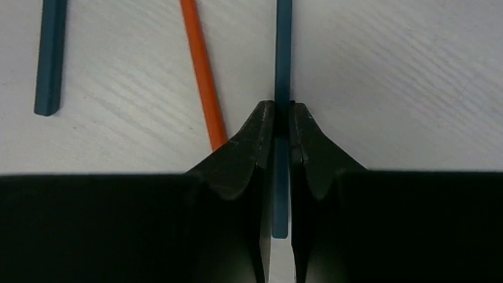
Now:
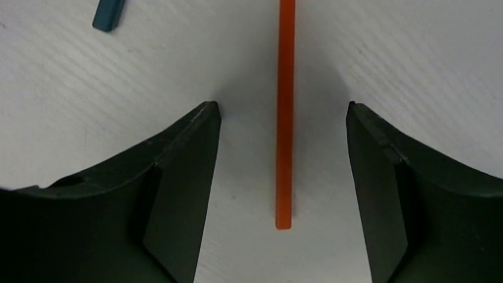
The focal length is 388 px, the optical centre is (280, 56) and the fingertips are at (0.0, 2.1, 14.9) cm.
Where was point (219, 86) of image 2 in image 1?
[158, 143]
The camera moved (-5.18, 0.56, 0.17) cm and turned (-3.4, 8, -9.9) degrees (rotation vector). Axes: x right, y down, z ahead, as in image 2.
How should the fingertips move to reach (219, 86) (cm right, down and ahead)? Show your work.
In image 1: (158, 143)
Lens distortion: small
Without the rotation = (158, 143) rotated by (3.4, -8, 9.9) degrees = (85, 96)
Disparity in x = 85 - 219 = -134 px
Pixels from centre = 85 - 280 = -195 px
Depth = (focal length · move right - pixels from centre · move ahead) / disparity = (388 · (-5.18) - (-195) · 0.17) / (-134) = (-2009.84 - (-33.15)) / (-134) = -1976.69 / (-134) = 14.8 cm
Right of the camera = (x - centre x) · depth / focal length = (219 - 280) · 14.8 / 388 = -2.3 cm
Down from the camera = (y - centre y) · depth / focal length = (86 - 56) · 14.8 / 388 = 1.1 cm
Offset = (right, down, depth) - fingertips = (-2.3, 1.1, 14.8) - (0.0, 2.1, 14.9) = (-2.3, -1.0, -0.1) cm
Would the fingertips close on that exact spot? maybe
